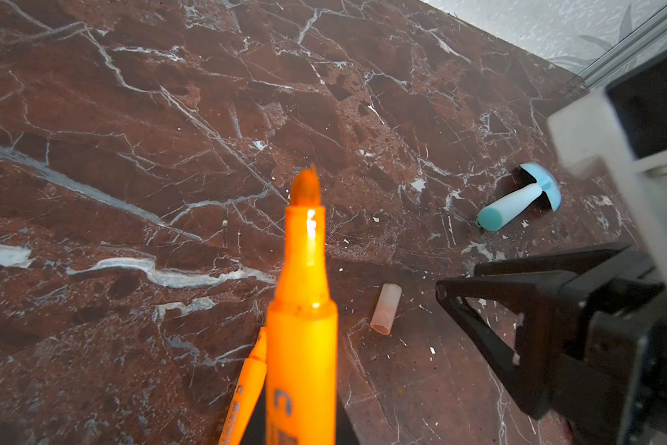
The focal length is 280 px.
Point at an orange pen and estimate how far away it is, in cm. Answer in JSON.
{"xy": [303, 313], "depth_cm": 5.4}
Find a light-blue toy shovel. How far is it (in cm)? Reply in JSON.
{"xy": [498, 214], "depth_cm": 29.4}
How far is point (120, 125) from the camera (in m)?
0.211
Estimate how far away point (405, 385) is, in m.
0.211
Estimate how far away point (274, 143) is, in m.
0.255
